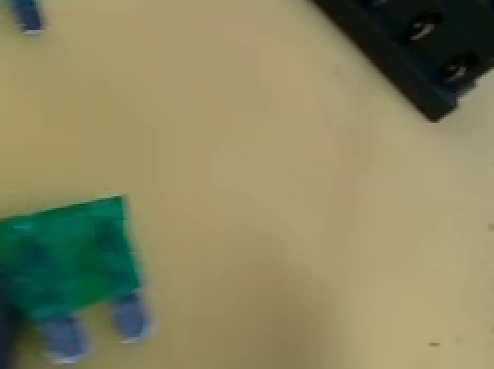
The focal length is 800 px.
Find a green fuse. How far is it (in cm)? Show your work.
Pixel: (67, 257)
Edge pixels: (52, 209), (86, 356)
Size in pixels = sqrt((86 - 52)^2 + (356 - 209)^2) = 151 px
Physical size: about 1.8 cm
Depth = focal length * physical size / size in pixels = 800 * 1.8 / 151 = 9.5 cm
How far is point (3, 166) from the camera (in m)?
0.103
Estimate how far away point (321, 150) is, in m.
0.167
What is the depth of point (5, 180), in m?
0.102
